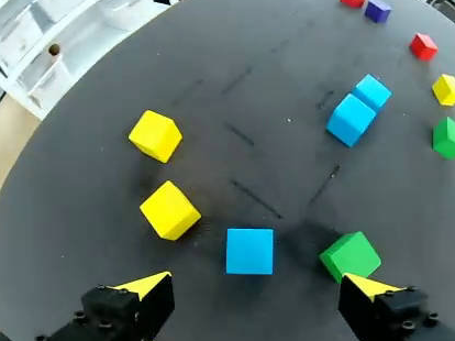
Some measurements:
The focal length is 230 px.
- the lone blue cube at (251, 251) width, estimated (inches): 1.2
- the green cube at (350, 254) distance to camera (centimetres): 14.3
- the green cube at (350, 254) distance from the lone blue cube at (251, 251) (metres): 0.067
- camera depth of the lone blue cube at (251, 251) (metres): 0.146
